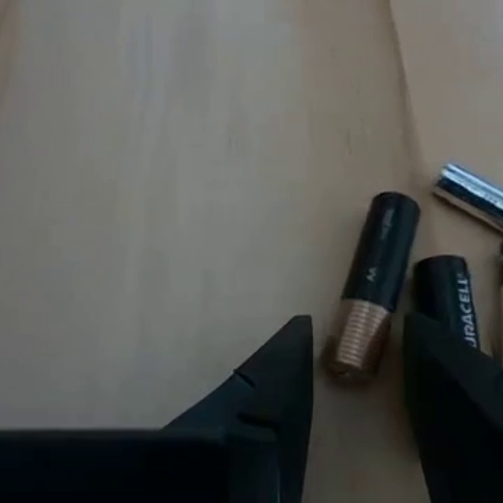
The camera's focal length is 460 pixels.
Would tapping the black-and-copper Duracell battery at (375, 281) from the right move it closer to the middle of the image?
yes
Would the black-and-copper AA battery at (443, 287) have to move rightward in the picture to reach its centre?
no
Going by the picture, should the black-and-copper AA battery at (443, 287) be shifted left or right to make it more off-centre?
right
